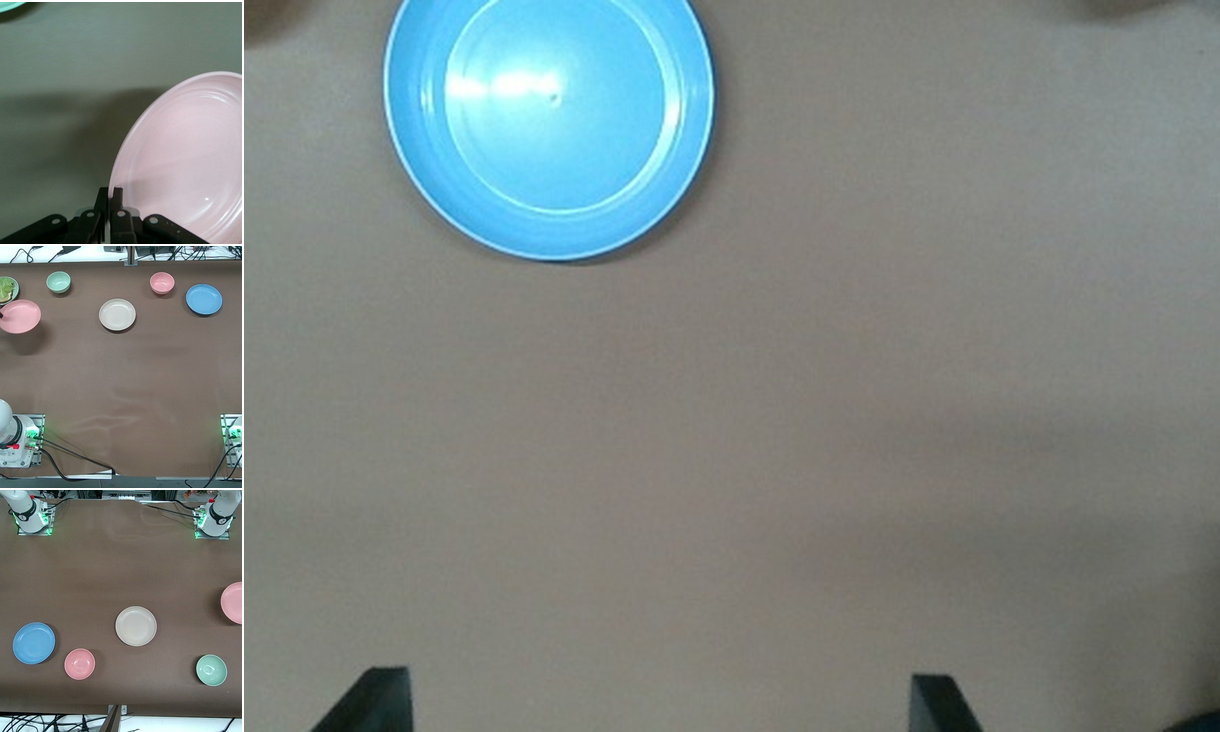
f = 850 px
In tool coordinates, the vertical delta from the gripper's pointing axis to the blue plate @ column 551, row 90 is 7.9 in up.
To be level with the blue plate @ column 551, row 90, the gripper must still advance 15.4 in.
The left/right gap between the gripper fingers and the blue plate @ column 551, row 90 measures 3.7 in to the left.
